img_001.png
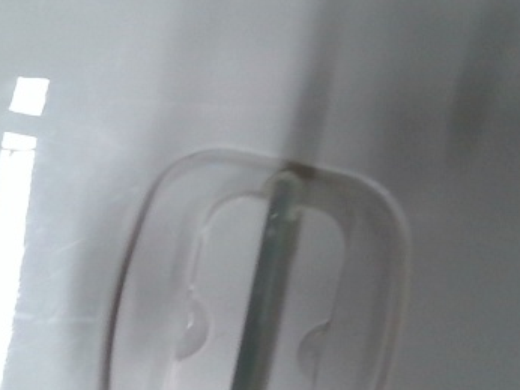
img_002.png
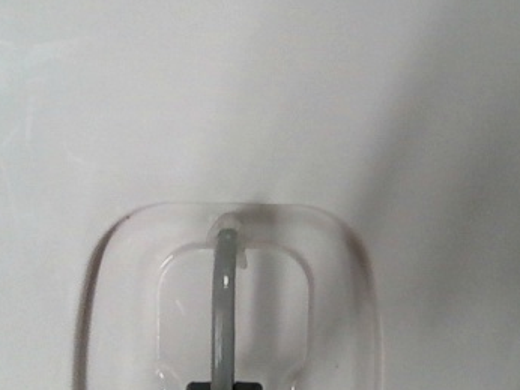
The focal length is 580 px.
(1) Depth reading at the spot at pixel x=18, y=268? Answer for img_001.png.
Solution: approximately 231 millimeters
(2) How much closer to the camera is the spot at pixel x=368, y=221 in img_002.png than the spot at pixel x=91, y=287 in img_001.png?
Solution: 53 millimeters
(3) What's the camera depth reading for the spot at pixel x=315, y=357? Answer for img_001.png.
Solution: approximately 250 millimeters
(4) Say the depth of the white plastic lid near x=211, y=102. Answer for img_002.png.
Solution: approximately 176 millimeters
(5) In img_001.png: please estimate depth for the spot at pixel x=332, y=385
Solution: approximately 252 millimeters
